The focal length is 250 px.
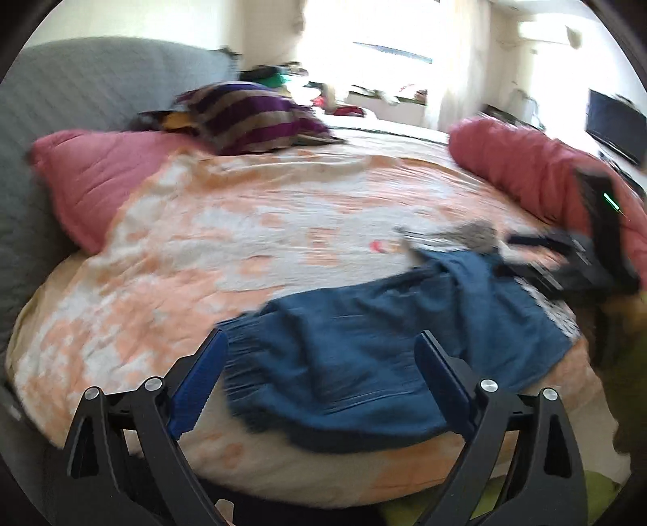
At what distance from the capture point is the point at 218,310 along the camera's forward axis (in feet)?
0.913

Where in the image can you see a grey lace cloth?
(473, 236)

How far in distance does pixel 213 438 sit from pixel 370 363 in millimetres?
162

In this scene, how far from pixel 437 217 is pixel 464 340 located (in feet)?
1.148

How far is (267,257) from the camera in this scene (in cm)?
37.0

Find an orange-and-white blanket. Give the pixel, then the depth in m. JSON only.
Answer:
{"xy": [250, 242], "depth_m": 0.390}

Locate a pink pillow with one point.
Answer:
[93,178]

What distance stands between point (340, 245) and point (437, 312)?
0.194 metres

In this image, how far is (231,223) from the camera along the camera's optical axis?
1.416 ft

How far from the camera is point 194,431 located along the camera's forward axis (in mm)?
157

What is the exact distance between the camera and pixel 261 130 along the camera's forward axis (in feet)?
2.169

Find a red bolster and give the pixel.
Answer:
[525,170]

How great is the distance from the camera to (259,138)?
0.666 meters

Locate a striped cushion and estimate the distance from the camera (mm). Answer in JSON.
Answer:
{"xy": [250, 117], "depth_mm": 624}

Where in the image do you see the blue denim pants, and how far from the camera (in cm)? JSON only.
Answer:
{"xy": [376, 356], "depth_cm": 23.2}

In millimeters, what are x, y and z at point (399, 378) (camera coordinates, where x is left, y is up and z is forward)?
(-75, -106, 213)

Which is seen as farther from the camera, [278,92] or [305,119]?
[278,92]

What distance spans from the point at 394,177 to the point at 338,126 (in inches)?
30.71

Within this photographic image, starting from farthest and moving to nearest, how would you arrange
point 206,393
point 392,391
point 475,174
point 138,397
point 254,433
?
point 475,174 → point 392,391 → point 254,433 → point 206,393 → point 138,397

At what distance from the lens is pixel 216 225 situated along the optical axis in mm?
425

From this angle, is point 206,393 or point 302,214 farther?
point 302,214

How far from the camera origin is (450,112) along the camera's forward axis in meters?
2.268

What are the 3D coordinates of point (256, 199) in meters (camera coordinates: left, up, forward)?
(0.139, 0.147, 0.511)
